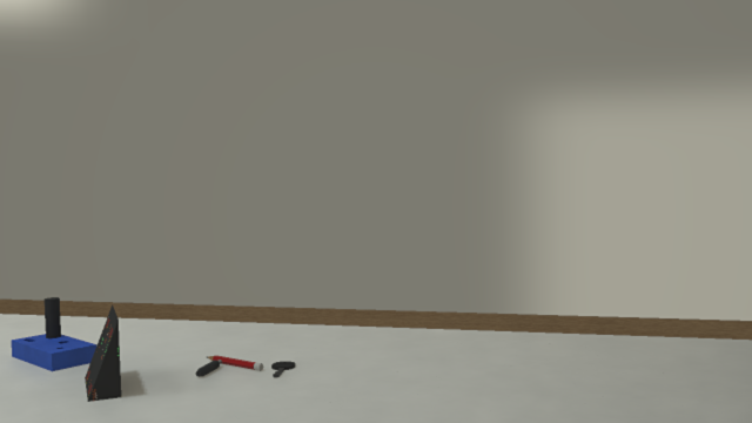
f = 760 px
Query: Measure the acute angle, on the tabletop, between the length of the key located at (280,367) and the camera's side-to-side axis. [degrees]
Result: 85
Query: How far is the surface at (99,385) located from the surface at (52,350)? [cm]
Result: 16
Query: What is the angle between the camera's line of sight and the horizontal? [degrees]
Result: 4
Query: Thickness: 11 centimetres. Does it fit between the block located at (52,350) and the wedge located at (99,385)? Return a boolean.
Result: False
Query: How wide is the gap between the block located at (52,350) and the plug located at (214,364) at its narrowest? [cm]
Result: 15
